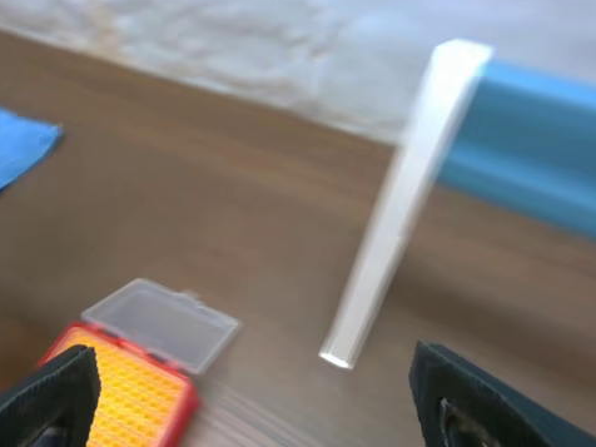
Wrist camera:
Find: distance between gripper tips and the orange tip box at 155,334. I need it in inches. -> I estimate 13.2 inches.
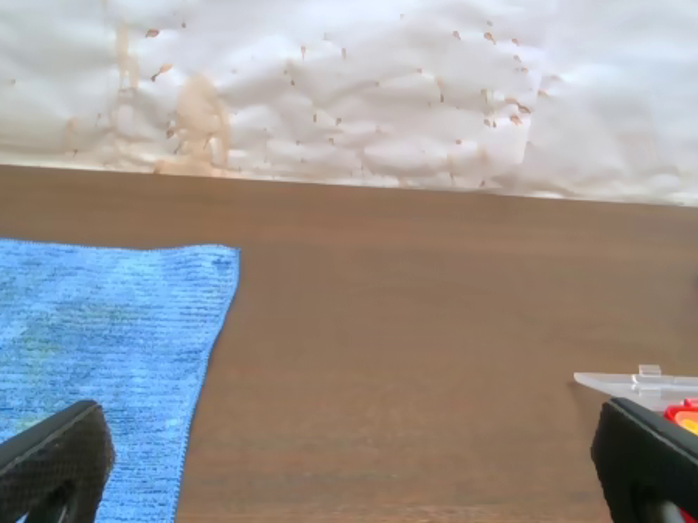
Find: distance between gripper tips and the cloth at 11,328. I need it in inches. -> I estimate 13.4 inches.
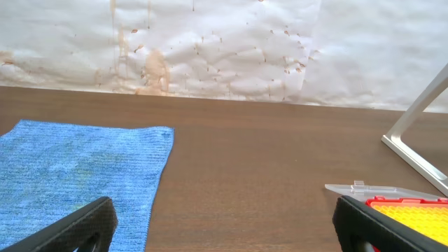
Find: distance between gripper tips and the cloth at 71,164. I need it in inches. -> I estimate 13.4 inches.
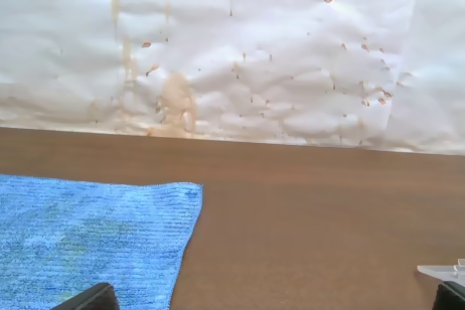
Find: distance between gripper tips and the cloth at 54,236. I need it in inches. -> I estimate 13.4 inches.
